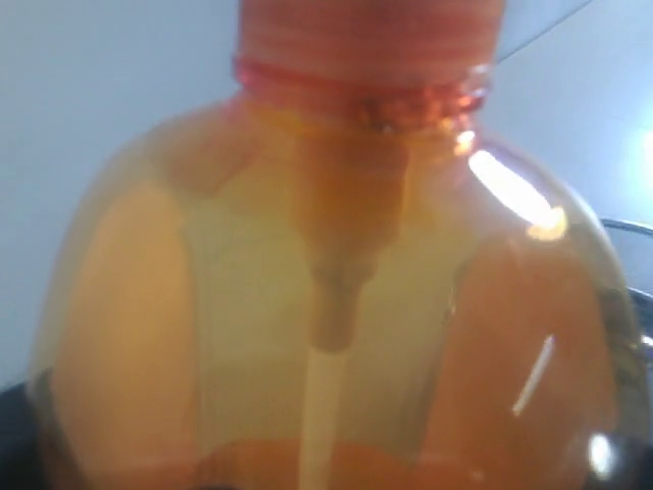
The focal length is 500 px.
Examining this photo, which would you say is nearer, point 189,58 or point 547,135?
point 189,58

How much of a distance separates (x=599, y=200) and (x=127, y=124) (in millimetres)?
460

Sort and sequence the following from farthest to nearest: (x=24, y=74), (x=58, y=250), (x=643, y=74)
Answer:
(x=643, y=74), (x=58, y=250), (x=24, y=74)

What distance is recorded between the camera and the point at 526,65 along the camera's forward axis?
0.784 metres

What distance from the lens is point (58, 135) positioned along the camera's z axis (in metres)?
0.300

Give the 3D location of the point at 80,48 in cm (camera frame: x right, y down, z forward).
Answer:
(-13.8, -9.8, 28.6)

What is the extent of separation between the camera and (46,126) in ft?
0.956

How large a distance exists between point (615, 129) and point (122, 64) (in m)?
0.595

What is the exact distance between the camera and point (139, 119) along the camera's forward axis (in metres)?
0.340

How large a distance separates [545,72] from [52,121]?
0.704 meters

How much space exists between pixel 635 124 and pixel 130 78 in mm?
626

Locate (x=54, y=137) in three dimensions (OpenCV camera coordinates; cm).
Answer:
(-15.9, -5.0, 29.8)

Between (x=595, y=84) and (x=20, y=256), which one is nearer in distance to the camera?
(x=20, y=256)

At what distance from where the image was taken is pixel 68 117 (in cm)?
30.0

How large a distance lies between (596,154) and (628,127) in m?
0.098

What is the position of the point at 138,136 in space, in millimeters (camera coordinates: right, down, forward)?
(-128, -59, 348)

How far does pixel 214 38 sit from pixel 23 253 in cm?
19.0

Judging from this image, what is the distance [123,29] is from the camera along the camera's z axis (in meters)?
0.300

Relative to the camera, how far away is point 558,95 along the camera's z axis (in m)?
0.712

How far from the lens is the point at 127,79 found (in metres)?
0.317

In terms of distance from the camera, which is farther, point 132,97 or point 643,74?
point 643,74

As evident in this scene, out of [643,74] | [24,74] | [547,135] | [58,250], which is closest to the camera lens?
[24,74]

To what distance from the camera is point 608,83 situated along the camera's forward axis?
0.747 m
